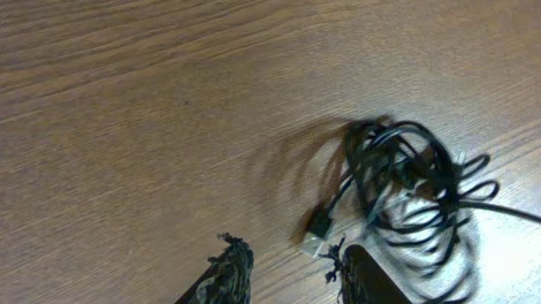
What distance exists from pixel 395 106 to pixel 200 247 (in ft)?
0.548

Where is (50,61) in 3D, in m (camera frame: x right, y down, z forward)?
(-0.113, -0.047, 0.200)

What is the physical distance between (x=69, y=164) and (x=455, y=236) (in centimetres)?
28.4

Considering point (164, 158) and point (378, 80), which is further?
point (378, 80)

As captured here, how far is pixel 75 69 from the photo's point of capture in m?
0.204

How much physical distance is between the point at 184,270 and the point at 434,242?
0.194 metres

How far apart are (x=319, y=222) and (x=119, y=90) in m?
0.151

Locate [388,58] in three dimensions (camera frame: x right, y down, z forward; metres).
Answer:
(0.087, -0.069, 0.266)

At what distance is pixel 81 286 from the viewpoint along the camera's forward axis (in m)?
0.215

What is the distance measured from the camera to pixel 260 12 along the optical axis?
0.233 meters

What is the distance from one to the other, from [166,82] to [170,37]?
0.085 feet

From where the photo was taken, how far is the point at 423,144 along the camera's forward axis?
283mm

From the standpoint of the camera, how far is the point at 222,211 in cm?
23.7

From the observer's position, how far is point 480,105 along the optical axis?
30.0cm

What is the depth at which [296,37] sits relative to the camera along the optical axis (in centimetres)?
24.2

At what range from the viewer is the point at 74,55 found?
0.667 ft

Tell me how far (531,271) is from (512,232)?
0.050m

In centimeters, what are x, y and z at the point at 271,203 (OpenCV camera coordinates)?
(0.1, 3.3, 24.6)

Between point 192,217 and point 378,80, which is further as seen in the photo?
point 378,80

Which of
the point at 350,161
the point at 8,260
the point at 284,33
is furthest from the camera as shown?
the point at 350,161

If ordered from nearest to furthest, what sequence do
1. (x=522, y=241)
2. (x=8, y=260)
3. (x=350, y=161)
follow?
(x=8, y=260) → (x=350, y=161) → (x=522, y=241)

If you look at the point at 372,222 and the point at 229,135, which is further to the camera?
the point at 372,222

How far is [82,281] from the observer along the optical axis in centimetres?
21.5
